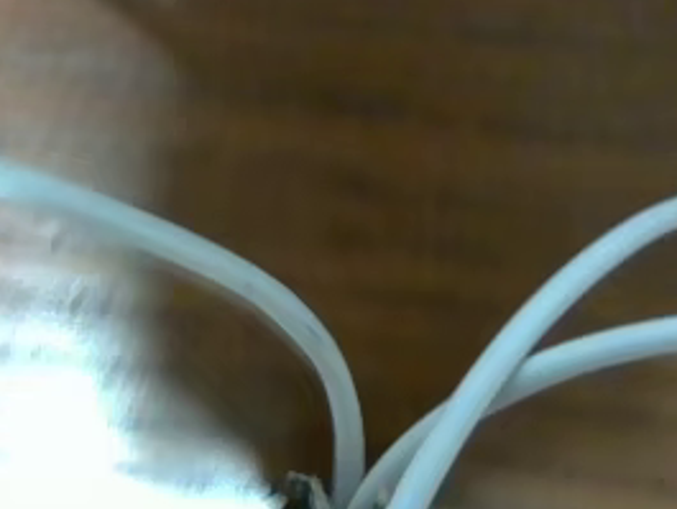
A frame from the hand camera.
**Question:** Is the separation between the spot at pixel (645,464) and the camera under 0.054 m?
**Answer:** No.

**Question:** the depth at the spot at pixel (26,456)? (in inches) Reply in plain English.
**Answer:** The distance from the camera to the spot at pixel (26,456) is 3.8 in.

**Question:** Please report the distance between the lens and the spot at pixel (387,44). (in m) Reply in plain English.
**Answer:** The spot at pixel (387,44) sits 0.084 m from the camera.

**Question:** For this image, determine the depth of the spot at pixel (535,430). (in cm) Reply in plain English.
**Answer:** In camera coordinates, the spot at pixel (535,430) has a depth of 9.6 cm.

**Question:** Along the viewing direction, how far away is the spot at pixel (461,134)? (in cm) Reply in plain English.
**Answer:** Seen from the camera, the spot at pixel (461,134) lies at a depth of 8.7 cm.

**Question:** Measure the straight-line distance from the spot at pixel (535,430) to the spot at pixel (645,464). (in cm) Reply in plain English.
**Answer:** The Euclidean distance from the spot at pixel (535,430) to the spot at pixel (645,464) measures 1.4 cm.

